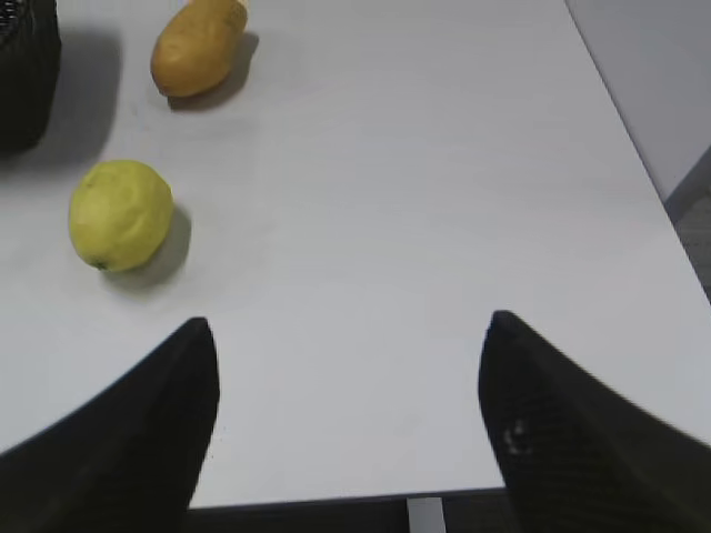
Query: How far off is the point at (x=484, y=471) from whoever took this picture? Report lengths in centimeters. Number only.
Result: 31
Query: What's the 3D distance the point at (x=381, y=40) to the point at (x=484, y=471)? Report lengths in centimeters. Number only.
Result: 40
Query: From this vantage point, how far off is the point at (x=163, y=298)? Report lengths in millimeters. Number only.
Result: 367
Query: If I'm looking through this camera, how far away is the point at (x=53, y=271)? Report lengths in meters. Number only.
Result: 0.38
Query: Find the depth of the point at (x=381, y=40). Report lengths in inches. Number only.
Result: 21
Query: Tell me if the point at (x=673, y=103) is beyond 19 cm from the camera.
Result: yep
